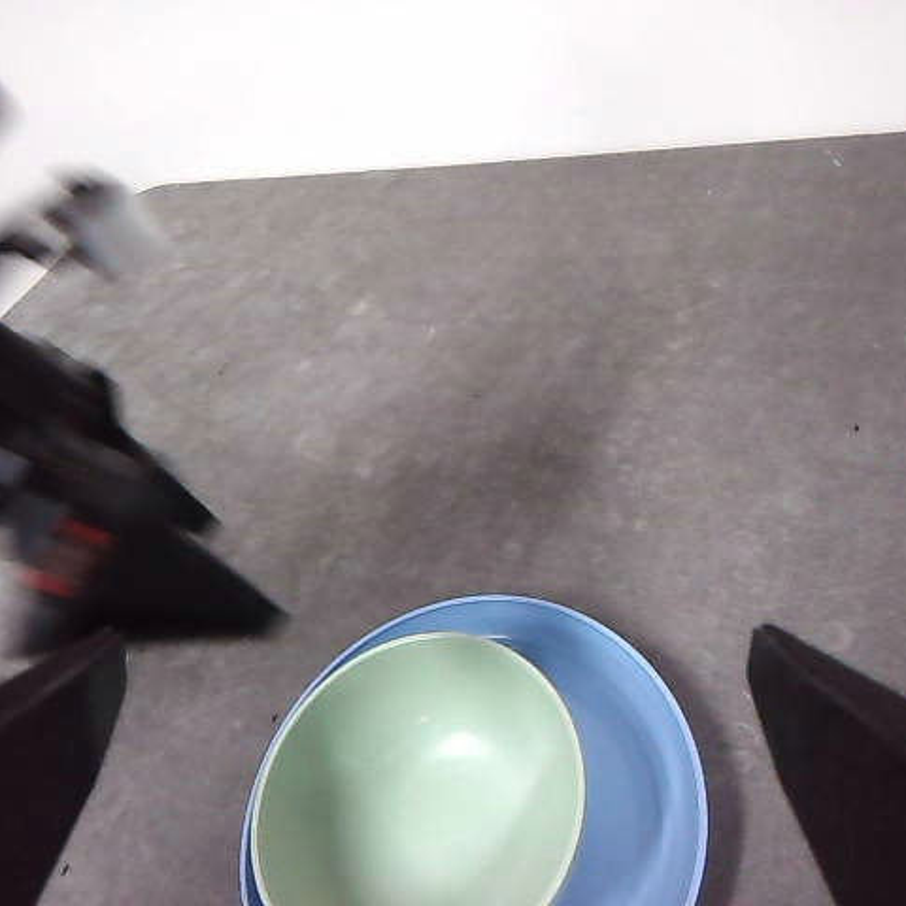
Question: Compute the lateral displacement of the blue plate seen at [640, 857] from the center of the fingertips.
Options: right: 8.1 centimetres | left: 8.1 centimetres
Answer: right: 8.1 centimetres

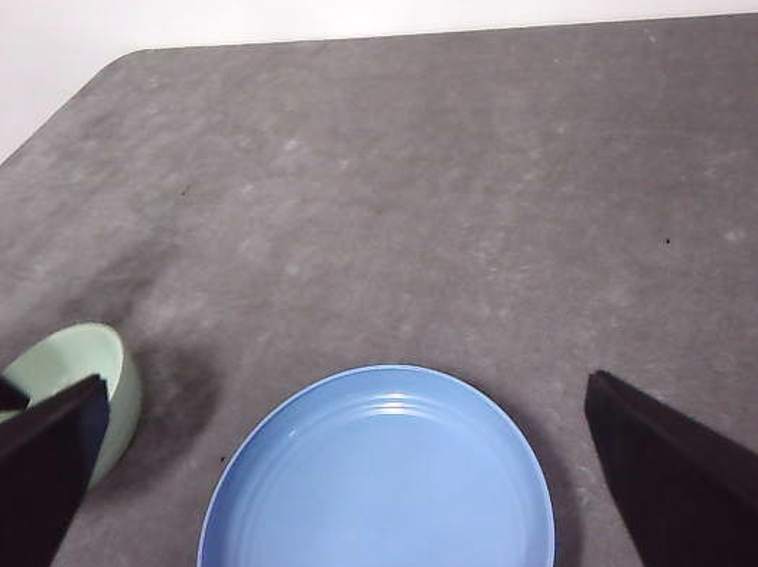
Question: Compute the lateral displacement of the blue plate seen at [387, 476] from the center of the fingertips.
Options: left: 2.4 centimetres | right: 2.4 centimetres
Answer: right: 2.4 centimetres

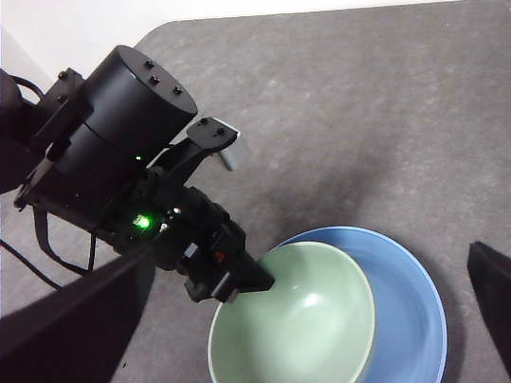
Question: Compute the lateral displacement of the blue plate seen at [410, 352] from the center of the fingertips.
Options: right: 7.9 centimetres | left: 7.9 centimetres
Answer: right: 7.9 centimetres

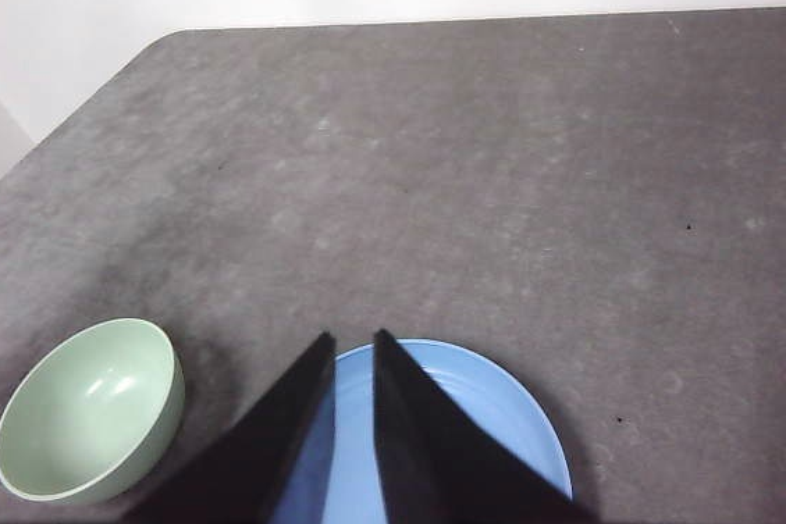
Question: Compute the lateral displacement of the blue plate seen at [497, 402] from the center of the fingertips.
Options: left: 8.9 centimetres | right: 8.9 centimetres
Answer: right: 8.9 centimetres

